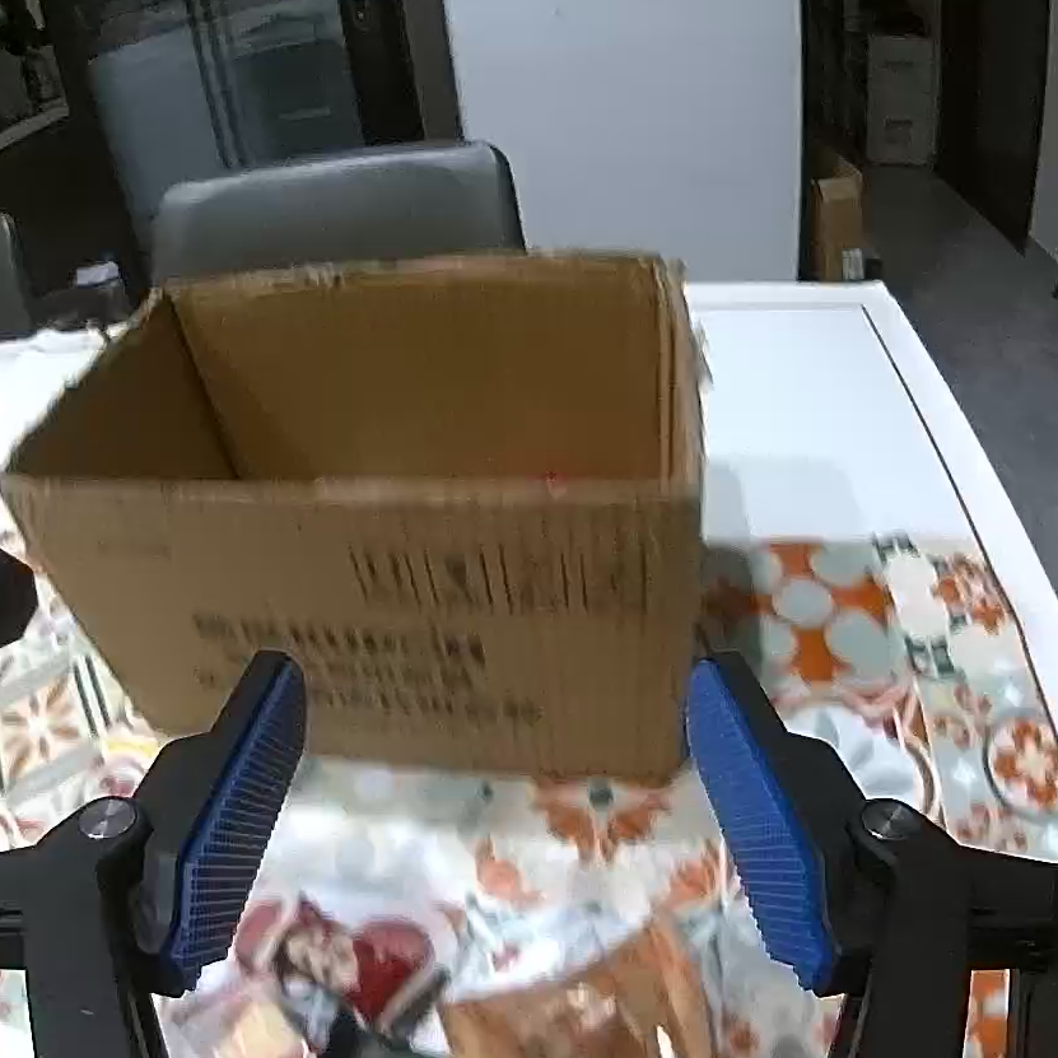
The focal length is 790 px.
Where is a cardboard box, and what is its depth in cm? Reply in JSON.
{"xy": [385, 520], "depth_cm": 20.7}
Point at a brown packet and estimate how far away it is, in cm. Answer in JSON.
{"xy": [576, 1042], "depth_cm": 17.8}
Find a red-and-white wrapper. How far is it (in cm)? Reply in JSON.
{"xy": [346, 959], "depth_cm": 22.1}
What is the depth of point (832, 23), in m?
2.951
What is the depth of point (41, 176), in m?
2.114
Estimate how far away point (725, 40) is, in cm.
115.1
